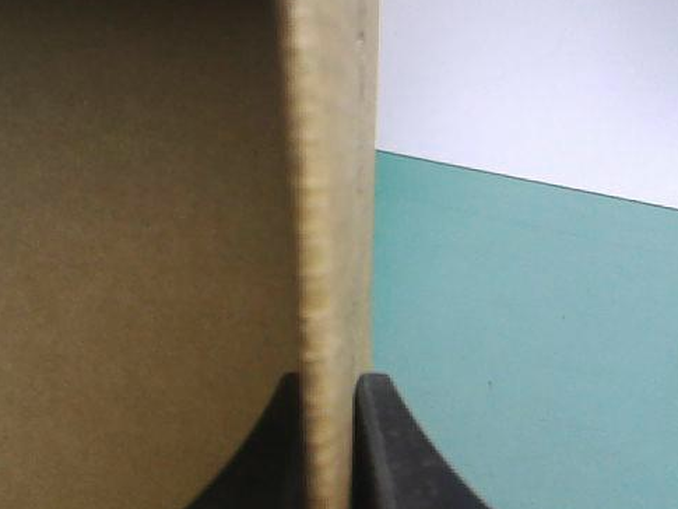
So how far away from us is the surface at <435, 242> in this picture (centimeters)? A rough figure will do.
60cm.
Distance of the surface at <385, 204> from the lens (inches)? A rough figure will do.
It's 25in away.
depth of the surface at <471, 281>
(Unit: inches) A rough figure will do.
The depth is 23in.
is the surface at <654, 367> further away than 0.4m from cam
yes
